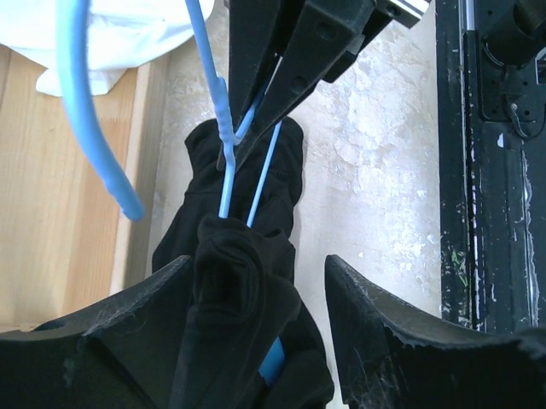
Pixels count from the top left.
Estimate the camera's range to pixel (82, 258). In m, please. About 0.408 m
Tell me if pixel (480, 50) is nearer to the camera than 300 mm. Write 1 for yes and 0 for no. 0
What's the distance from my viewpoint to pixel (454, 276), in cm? About 41.4 cm
